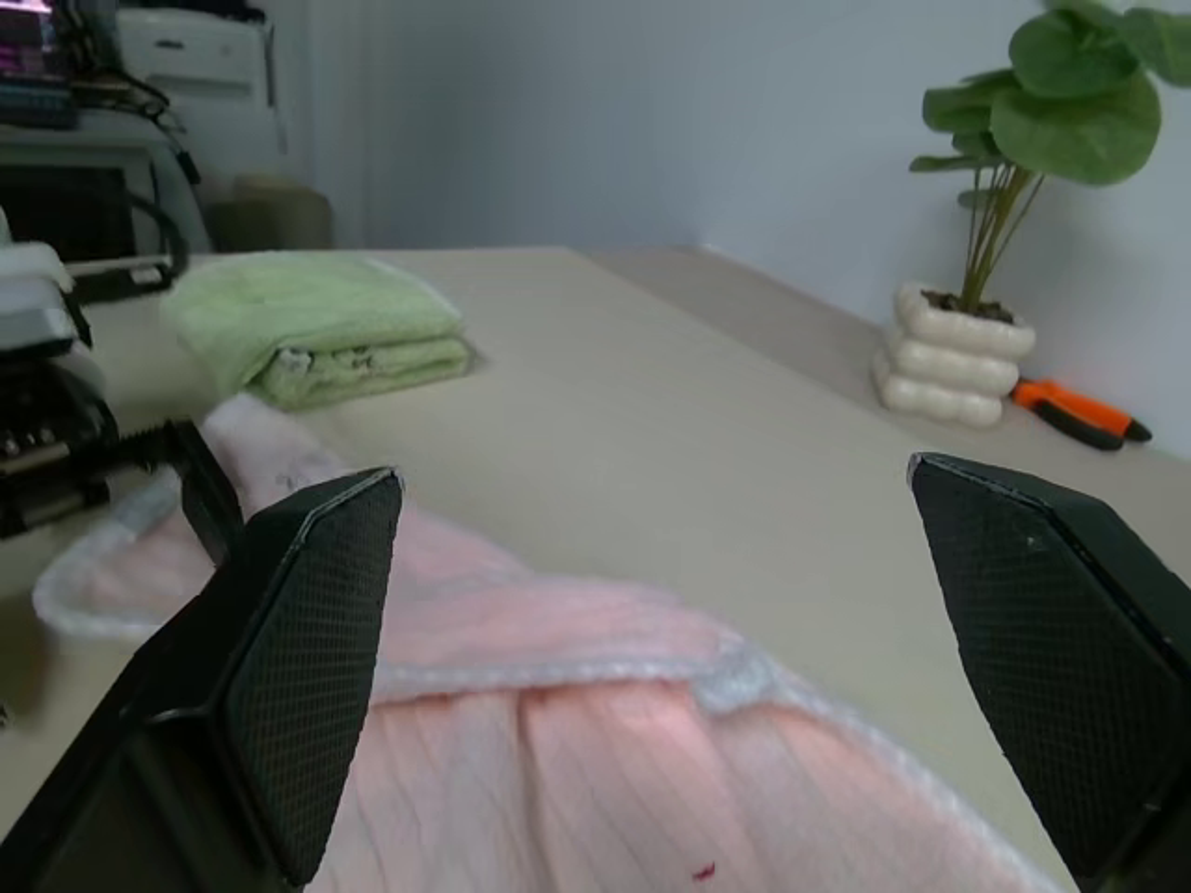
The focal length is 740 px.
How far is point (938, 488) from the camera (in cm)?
9.3
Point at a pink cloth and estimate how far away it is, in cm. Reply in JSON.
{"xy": [572, 735], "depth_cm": 24.6}
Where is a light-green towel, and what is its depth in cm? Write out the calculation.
Position in the image: (304, 330)
Opposite edges: (177, 331), (460, 331)
Apparent span = 460 − 177 = 283 px
Physical span ≈ 16.4 cm
Depth = focal length × physical span ÷ apparent span = 740 × 16.4 ÷ 283 = 42.9 cm
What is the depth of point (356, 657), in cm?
8.2
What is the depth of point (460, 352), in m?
0.491
